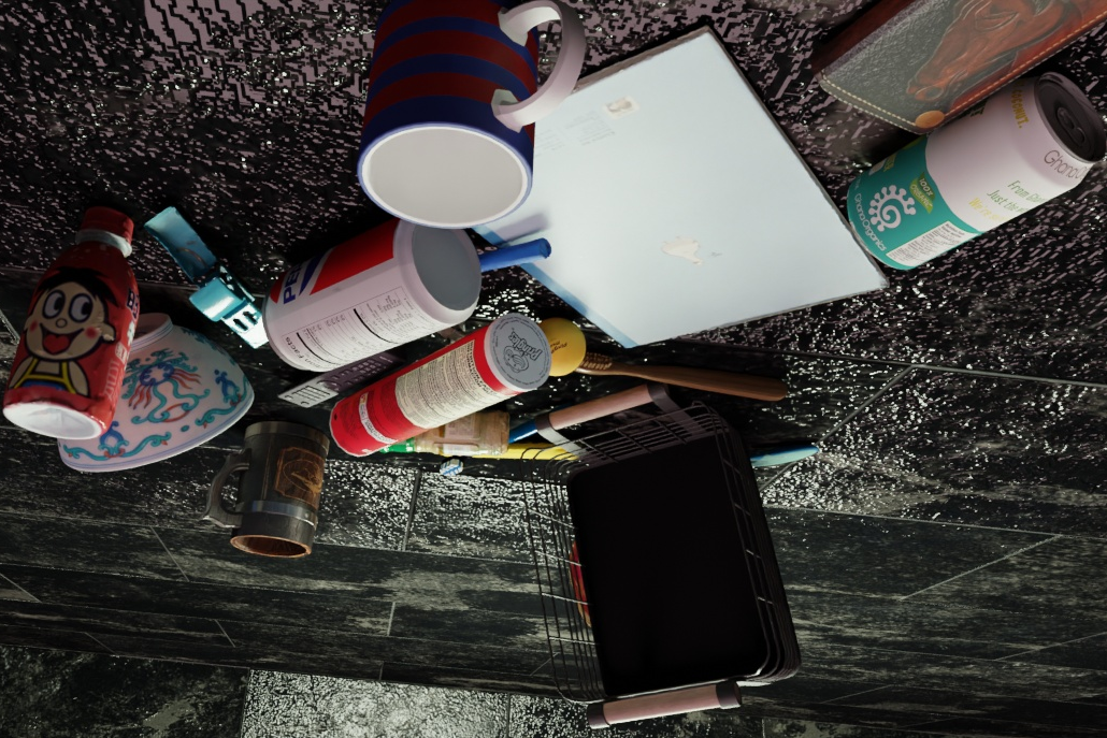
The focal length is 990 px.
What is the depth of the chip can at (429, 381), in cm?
71.8
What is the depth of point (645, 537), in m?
0.710
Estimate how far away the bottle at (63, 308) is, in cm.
58.2
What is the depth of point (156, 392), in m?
0.674
